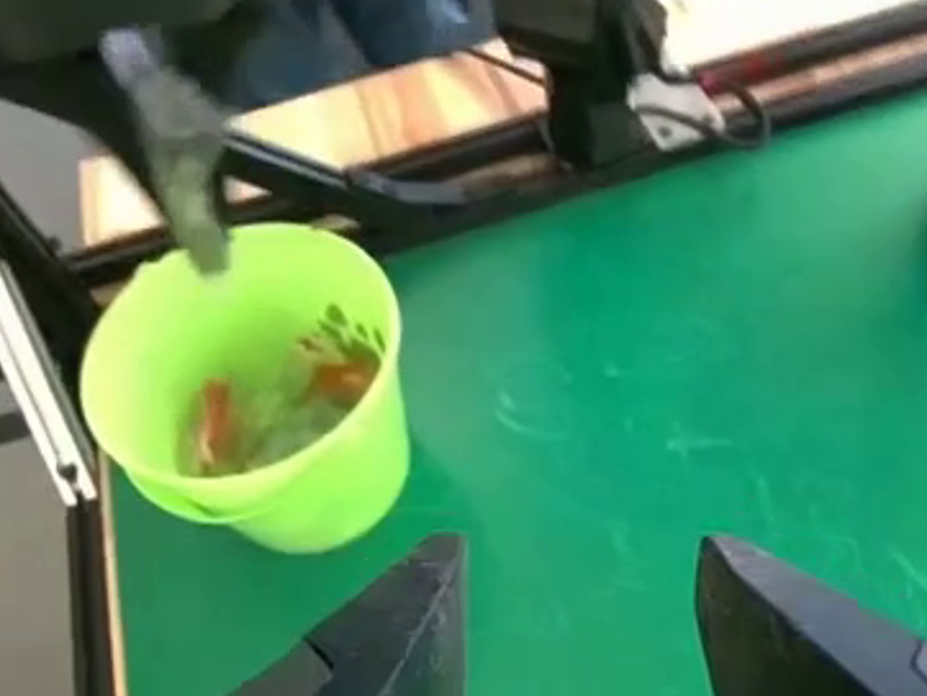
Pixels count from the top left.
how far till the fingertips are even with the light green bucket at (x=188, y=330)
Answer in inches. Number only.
12.8
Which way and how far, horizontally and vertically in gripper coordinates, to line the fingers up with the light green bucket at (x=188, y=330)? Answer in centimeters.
18.4 left, 4.1 down
